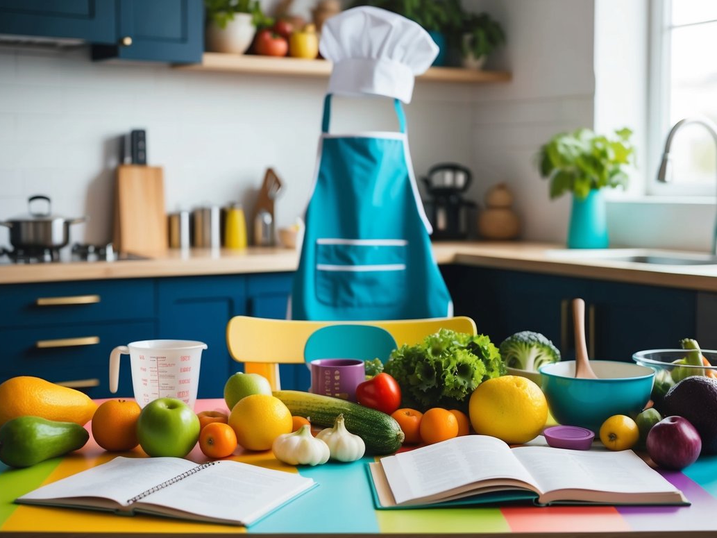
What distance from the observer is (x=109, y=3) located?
3261 millimetres

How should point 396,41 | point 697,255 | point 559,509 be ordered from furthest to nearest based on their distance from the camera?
point 697,255, point 396,41, point 559,509

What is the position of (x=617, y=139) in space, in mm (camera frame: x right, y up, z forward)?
(1037, 520, 3745)

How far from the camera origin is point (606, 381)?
1286 mm

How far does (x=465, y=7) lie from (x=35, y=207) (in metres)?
2.11

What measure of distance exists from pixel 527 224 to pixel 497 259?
2.86ft

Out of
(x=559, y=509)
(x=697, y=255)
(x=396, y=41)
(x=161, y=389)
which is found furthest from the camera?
(x=697, y=255)

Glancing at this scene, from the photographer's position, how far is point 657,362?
1384mm

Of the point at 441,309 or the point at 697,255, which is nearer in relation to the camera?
the point at 441,309

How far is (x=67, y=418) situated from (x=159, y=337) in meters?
1.79

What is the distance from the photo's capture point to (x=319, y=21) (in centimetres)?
398

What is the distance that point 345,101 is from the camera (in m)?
4.17

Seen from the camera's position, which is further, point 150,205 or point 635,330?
point 150,205

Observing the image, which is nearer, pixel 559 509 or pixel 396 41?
pixel 559 509

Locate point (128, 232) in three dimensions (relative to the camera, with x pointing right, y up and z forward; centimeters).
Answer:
(-88, 14, 364)

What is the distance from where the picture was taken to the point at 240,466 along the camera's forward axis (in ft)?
3.87

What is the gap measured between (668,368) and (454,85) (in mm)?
3193

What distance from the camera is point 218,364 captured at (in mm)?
3235

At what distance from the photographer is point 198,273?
10.4 feet

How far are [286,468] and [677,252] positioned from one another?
100.0 inches

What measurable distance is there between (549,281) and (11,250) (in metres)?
1.89

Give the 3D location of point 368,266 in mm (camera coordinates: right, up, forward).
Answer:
(28, 6, 2738)

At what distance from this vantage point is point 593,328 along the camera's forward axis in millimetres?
2928
